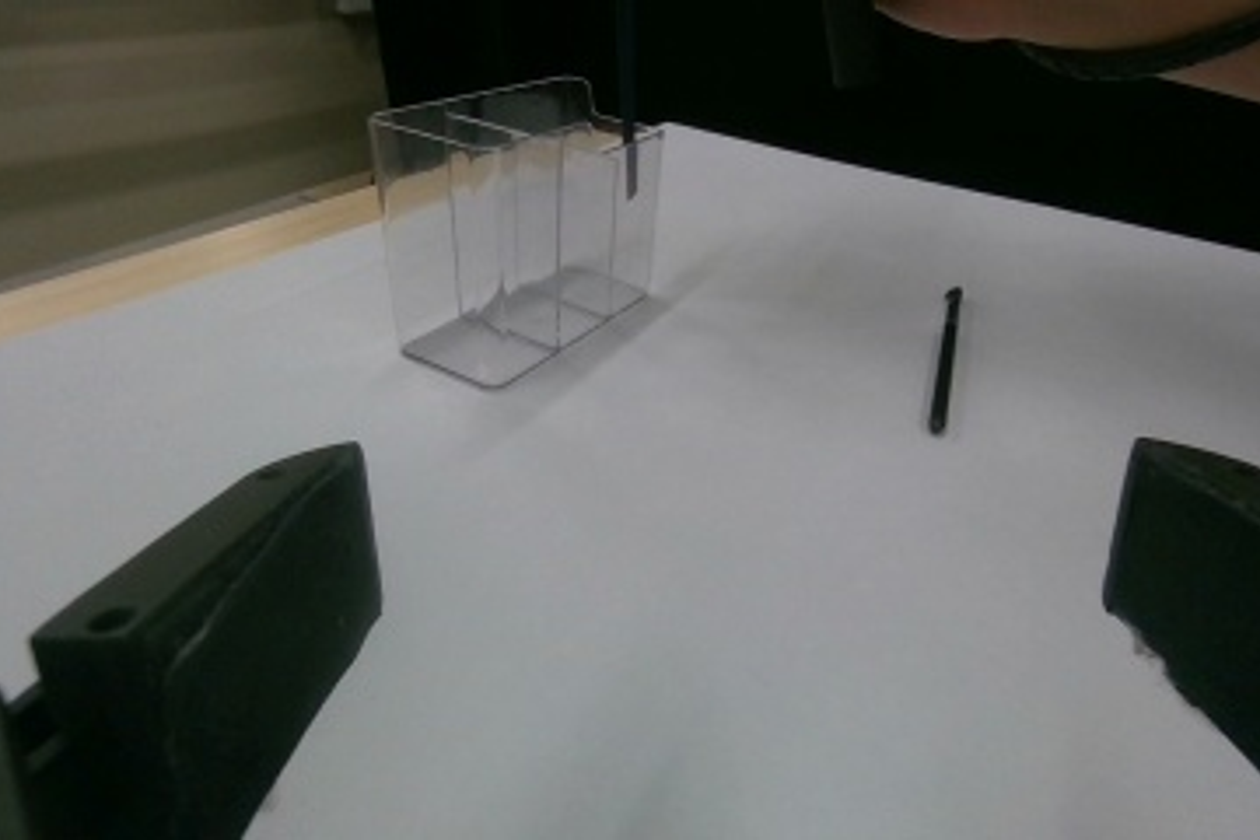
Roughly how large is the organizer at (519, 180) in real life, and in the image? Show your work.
True size ≈ 12.6 cm
Opposite edges: (509, 88), (548, 359)
Size in the image = √((548 − 509)² + (359 − 88)²) = 274 px
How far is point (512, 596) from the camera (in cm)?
22.8
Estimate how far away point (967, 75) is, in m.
0.83
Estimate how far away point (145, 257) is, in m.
0.44
